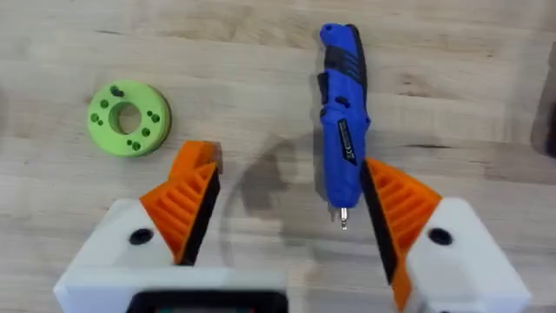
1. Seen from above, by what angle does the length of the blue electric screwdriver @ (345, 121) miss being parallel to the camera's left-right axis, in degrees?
87
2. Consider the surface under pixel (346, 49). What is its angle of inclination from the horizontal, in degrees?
3
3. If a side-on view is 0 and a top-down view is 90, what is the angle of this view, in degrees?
89
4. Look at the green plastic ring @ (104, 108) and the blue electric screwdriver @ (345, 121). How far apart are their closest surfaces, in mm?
170
